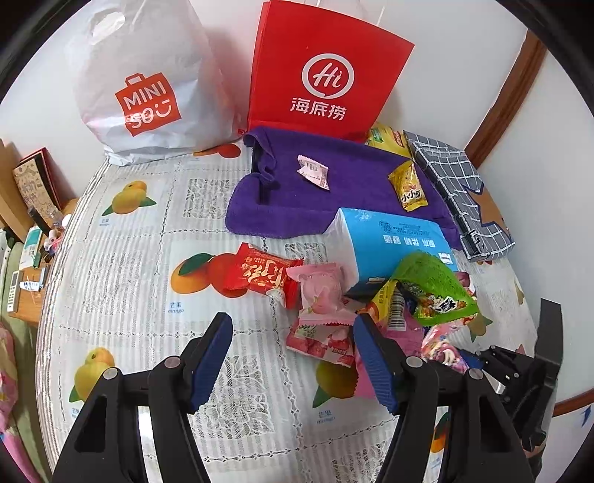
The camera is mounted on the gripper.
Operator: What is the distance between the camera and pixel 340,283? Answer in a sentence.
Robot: In this image, the depth of pixel 340,283 is roughly 9.1 inches.
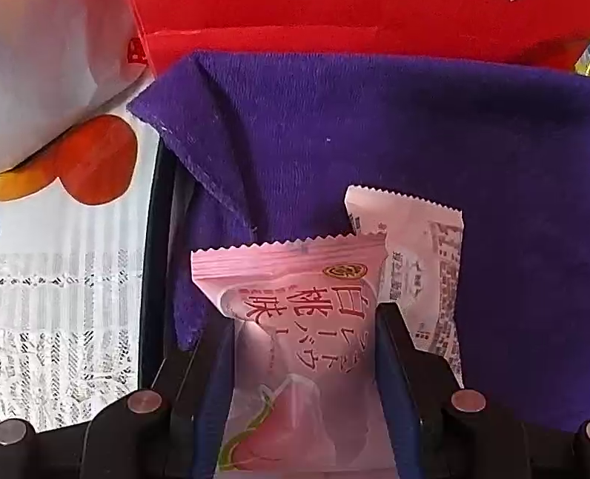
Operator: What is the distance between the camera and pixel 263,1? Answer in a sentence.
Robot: In this image, the depth of pixel 263,1 is roughly 6.4 inches.
